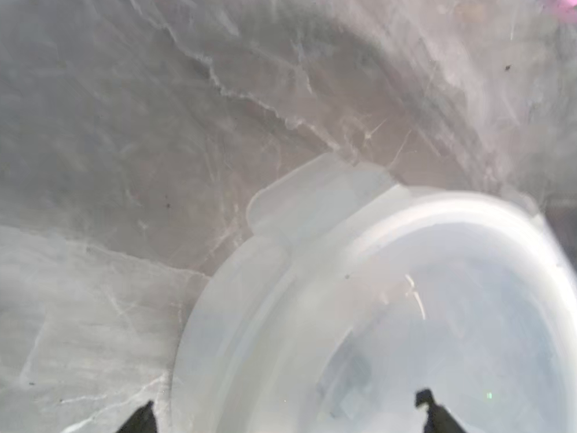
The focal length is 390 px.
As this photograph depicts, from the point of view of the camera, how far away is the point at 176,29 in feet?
0.554

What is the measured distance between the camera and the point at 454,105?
9.39 inches

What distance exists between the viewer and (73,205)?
0.152 meters

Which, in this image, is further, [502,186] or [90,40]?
[502,186]

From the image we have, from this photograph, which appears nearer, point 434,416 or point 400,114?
point 434,416

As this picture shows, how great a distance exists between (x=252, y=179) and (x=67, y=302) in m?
0.088

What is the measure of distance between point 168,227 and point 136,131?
0.039 meters

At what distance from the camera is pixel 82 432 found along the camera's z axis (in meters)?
0.154

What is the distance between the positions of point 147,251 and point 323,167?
0.092 m

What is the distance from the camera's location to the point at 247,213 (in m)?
0.182

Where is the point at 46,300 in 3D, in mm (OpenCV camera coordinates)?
(-91, 29, 149)

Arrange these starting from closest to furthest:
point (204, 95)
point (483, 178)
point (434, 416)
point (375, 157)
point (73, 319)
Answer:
point (434, 416) < point (73, 319) < point (204, 95) < point (375, 157) < point (483, 178)

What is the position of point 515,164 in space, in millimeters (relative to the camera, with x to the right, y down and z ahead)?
(158, -34, 263)

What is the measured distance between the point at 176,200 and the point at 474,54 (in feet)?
0.683

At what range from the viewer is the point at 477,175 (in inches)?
9.69

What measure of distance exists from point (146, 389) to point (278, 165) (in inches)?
4.23

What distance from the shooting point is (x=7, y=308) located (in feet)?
0.472

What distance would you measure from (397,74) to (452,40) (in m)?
0.052

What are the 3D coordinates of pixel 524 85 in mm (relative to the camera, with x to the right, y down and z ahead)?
(167, -87, 268)

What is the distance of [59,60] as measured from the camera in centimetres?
15.1

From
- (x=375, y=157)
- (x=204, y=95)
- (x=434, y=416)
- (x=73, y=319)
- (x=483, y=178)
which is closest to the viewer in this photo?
(x=434, y=416)

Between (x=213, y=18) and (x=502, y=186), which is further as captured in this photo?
(x=502, y=186)

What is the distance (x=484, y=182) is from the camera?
9.79 inches
